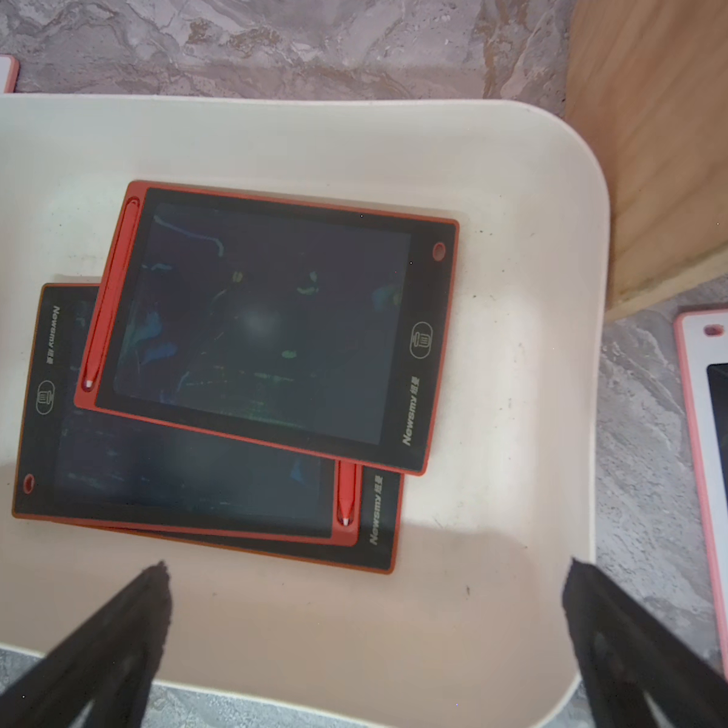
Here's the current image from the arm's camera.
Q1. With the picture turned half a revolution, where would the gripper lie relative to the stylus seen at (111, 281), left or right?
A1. left

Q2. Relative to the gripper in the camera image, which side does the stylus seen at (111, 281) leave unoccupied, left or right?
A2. right

